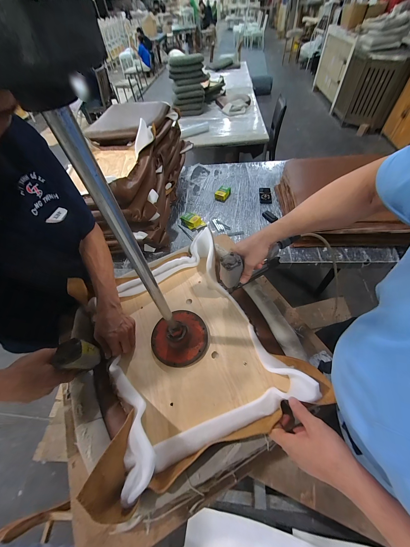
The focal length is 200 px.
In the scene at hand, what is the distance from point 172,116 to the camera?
125.6 centimetres

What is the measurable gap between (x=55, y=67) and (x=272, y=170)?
1732 millimetres

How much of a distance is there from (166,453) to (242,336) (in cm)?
28.7

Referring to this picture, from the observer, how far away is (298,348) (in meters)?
0.475

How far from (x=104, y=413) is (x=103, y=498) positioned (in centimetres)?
15.6

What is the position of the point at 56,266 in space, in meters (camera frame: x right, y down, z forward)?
(-0.380, -0.018, 0.515)

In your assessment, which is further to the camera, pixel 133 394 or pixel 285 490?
pixel 285 490

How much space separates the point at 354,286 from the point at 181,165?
1657 millimetres

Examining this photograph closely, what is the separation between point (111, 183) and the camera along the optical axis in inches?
29.09

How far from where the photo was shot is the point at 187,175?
1.650 meters

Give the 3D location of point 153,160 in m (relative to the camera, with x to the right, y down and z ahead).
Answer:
(-0.271, -0.591, 1.051)

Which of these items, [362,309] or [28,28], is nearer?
[28,28]

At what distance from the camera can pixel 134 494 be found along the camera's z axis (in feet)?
1.092

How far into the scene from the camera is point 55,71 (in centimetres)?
10.0

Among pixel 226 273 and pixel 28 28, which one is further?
pixel 226 273

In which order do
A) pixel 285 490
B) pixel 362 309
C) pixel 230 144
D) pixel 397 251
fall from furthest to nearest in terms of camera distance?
pixel 230 144
pixel 362 309
pixel 397 251
pixel 285 490

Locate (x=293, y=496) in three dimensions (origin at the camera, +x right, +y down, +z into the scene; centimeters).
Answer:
(40.1, 101.6, 91.8)

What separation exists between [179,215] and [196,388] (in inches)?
44.75

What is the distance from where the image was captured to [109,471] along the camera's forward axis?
13.33 inches

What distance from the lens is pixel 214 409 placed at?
1.457 feet

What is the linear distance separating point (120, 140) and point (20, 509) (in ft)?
7.074

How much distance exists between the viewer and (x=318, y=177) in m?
1.262

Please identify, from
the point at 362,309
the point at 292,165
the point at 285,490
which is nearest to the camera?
the point at 285,490
